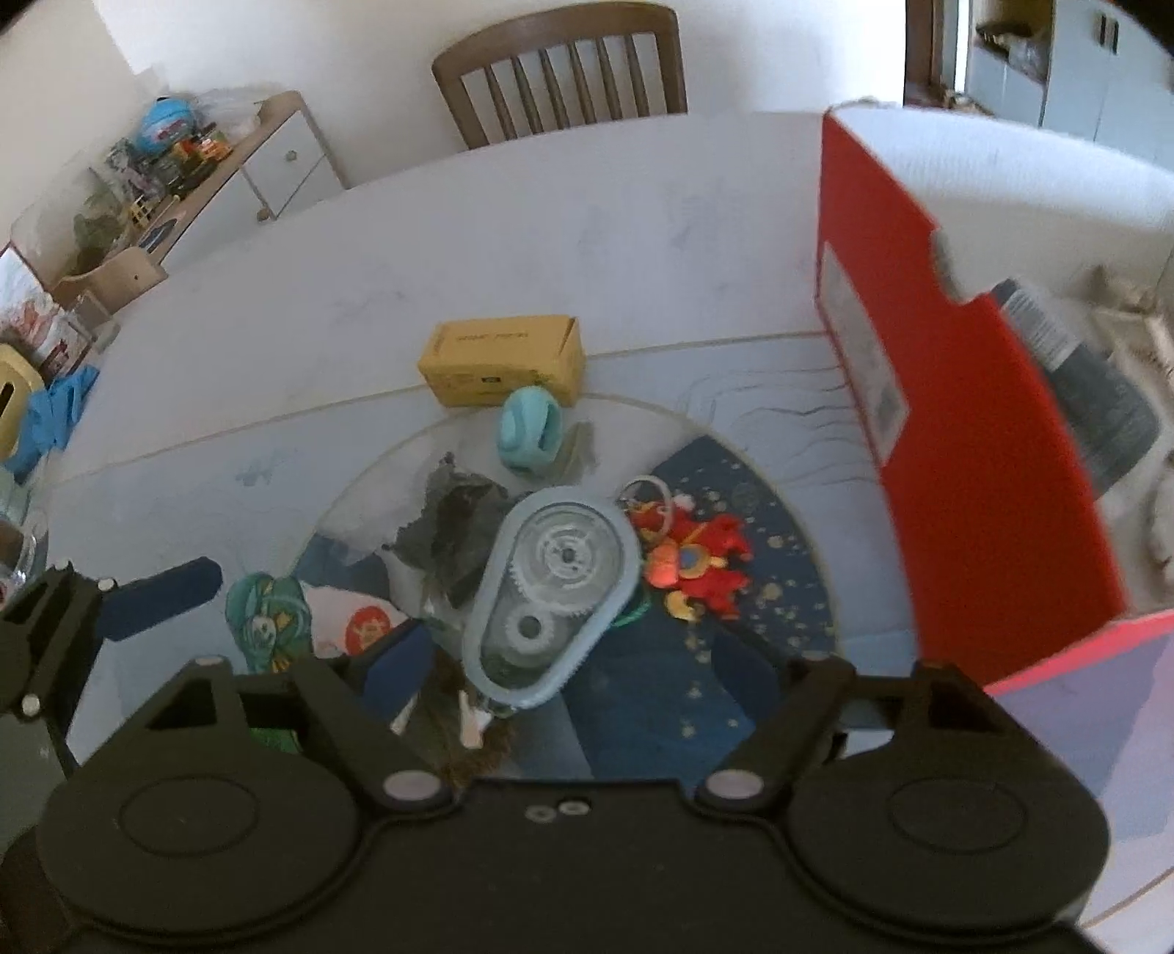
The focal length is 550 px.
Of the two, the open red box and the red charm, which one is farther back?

red charm

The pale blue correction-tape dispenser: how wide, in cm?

4.6

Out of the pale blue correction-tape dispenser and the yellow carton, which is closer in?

pale blue correction-tape dispenser

